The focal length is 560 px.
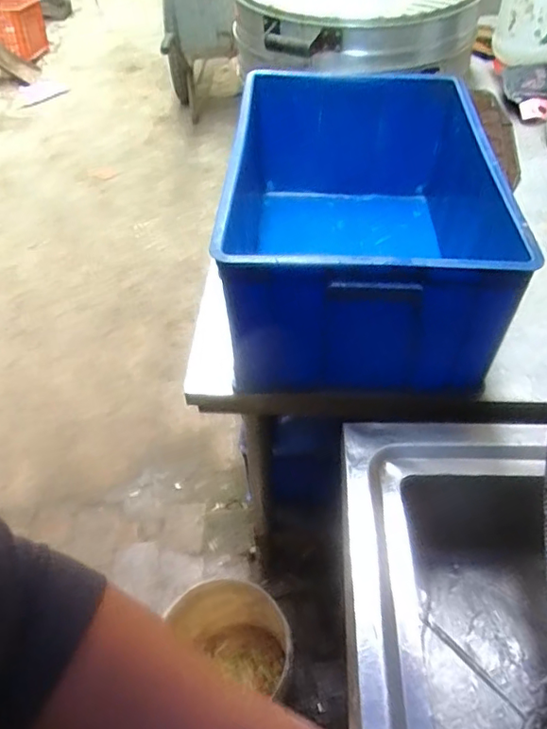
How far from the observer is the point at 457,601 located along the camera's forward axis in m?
0.78

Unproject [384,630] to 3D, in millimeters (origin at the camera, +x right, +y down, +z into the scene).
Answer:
(113, 269, 570)

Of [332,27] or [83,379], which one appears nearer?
[332,27]

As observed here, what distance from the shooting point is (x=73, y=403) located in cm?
183.2

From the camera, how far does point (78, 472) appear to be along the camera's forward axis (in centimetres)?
168.6

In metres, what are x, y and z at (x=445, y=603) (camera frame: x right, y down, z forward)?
(0.241, 0.334, 0.781)

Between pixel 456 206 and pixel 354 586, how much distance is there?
602 mm

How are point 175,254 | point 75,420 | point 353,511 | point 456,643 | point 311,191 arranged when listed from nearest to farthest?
point 353,511 < point 456,643 < point 311,191 < point 75,420 < point 175,254

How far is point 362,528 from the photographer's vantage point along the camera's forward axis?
0.64 metres

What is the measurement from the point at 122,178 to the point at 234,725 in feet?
8.62

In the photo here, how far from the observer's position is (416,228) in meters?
0.99

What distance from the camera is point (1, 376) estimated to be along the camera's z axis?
1.95 m

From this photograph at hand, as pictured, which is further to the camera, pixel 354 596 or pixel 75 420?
pixel 75 420

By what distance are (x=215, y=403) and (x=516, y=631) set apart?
511 mm

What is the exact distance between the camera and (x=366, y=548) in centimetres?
62.8

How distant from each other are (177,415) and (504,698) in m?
1.24

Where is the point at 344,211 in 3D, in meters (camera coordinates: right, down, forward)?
(0.136, -0.293, 1.048)

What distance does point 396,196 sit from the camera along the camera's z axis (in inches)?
41.80

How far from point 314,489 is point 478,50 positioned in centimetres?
119.4

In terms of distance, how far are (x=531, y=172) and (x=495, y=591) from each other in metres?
0.79

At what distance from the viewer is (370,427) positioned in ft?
2.39

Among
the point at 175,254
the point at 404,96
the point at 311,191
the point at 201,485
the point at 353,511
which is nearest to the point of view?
the point at 353,511

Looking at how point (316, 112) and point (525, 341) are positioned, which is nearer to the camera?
point (525, 341)
